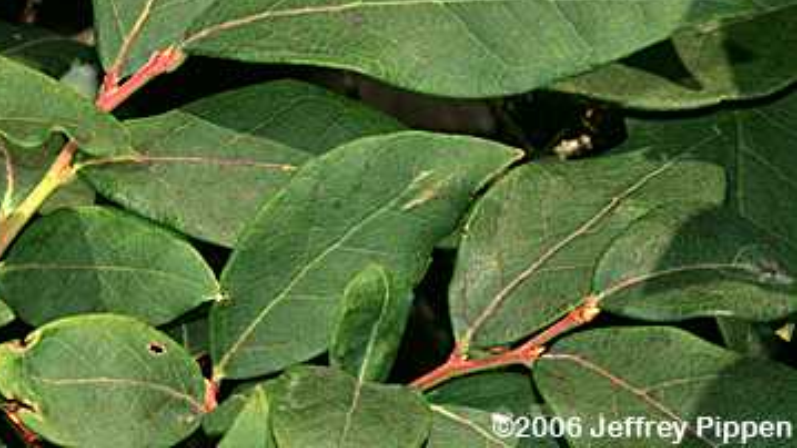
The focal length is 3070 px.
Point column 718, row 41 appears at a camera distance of 33.2 centimetres.
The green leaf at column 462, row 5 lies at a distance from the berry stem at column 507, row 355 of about 3.5 centimetres.
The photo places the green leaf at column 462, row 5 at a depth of 29.3 centimetres.
